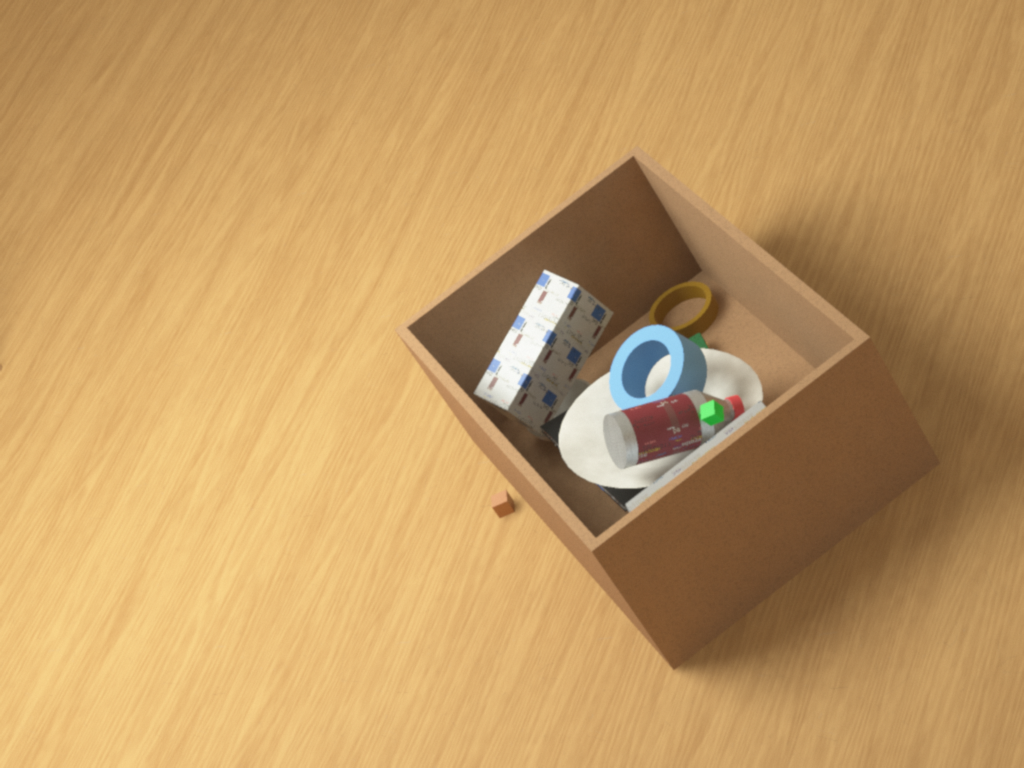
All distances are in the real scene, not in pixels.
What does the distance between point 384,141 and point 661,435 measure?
48.73 inches

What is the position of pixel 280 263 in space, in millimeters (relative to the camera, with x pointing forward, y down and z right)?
(4248, -186, -357)

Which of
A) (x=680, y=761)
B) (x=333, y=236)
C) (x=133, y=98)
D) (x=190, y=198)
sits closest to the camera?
(x=680, y=761)

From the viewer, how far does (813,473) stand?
3185 mm

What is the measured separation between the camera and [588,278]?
3.658m

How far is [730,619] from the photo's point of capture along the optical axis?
10.600 ft

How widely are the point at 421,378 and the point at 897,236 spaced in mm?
712

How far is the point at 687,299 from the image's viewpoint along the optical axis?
369.9cm

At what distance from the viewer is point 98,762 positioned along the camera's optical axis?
3.614m

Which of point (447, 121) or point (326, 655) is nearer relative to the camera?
point (326, 655)

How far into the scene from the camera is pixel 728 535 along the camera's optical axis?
3.173m

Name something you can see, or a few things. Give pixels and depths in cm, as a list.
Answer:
- cube (712, 413): 324.9 cm

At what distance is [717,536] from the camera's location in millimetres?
3167

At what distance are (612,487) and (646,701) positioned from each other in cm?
32.3

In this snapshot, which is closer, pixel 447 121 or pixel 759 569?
pixel 759 569

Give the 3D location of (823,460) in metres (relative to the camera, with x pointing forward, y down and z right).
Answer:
(3.182, 0.088, 0.360)

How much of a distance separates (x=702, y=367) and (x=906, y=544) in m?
0.346

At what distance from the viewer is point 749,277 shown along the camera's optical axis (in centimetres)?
345.6
